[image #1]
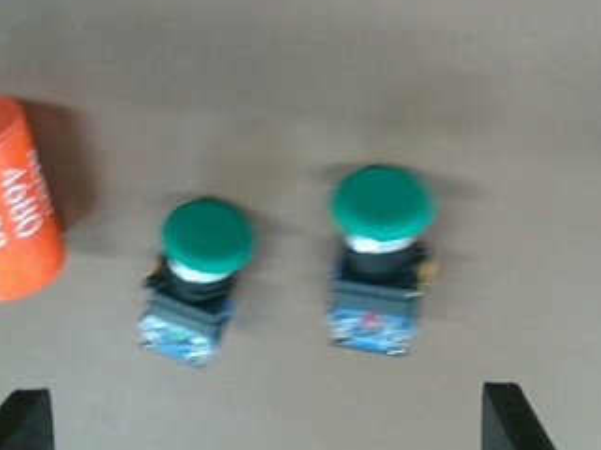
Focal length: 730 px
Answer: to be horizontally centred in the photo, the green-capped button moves right.
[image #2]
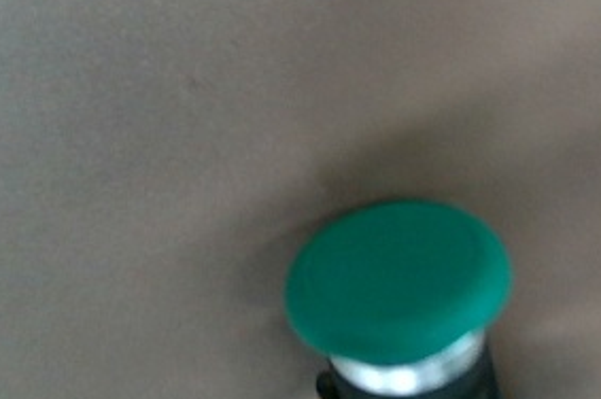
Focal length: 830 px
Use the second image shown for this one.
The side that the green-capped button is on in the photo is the right.
